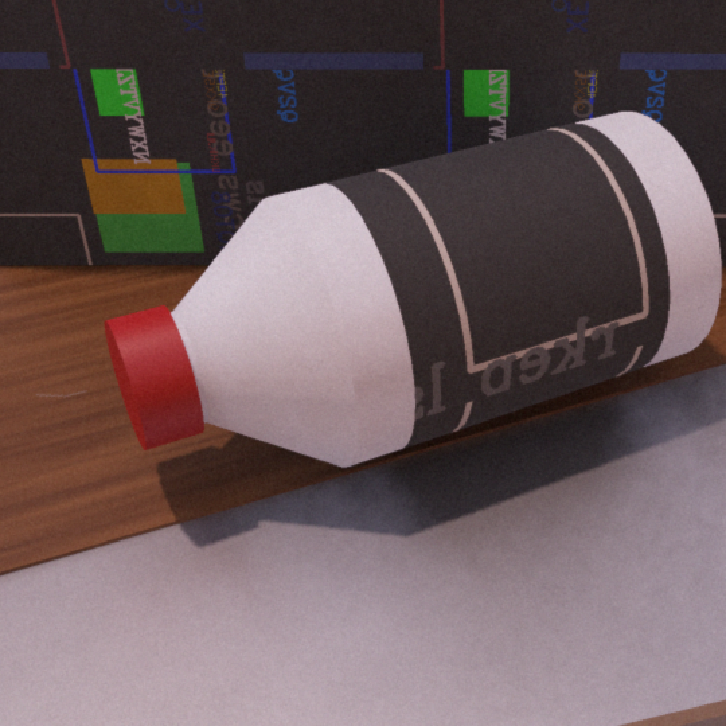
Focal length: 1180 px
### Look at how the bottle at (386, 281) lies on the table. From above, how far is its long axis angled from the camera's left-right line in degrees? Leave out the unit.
23

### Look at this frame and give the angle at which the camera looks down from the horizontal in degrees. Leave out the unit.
38

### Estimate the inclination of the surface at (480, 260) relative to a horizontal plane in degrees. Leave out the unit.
46

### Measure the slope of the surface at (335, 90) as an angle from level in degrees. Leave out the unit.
90

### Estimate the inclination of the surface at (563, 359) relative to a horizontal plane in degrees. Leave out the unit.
83

